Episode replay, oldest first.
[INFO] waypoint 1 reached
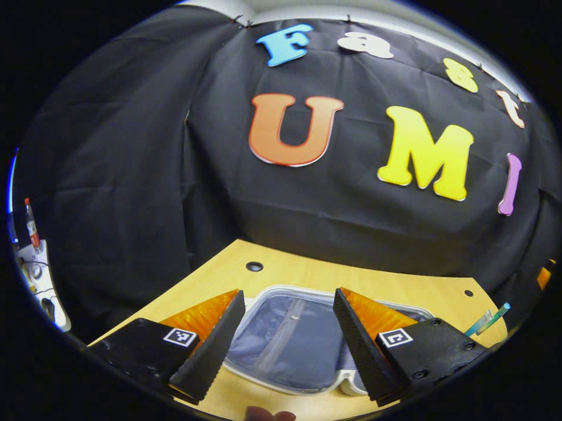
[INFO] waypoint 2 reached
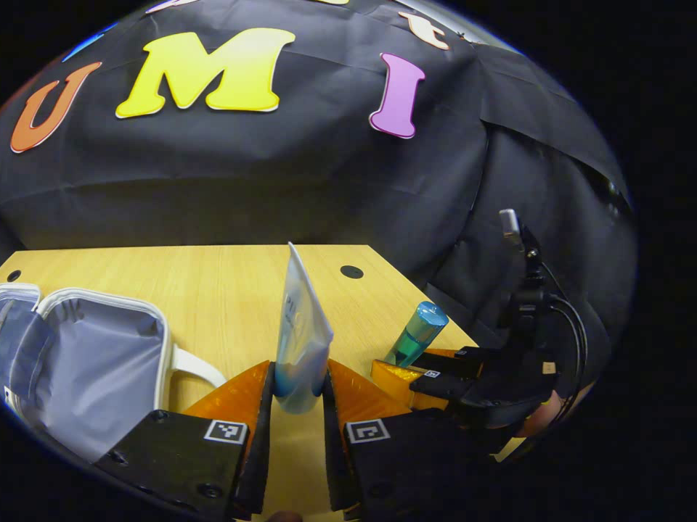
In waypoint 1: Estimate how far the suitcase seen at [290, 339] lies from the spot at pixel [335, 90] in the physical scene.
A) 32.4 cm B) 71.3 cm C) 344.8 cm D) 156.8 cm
B
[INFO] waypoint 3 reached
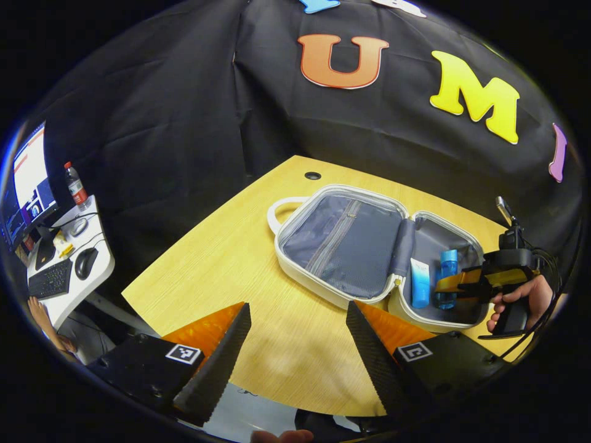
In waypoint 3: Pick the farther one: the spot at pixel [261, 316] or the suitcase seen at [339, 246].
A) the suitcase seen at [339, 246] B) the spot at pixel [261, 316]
A
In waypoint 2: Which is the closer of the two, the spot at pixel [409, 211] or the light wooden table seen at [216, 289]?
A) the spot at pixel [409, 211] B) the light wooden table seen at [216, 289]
B
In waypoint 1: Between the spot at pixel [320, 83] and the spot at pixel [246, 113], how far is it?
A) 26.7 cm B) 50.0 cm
A
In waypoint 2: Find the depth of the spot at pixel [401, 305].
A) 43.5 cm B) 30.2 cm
A
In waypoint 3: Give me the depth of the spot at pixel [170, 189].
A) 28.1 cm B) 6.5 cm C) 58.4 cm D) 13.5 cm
C
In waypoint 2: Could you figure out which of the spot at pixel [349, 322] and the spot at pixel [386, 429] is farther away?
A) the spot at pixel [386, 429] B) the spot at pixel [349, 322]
B
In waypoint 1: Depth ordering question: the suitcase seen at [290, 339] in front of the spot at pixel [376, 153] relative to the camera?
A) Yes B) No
A
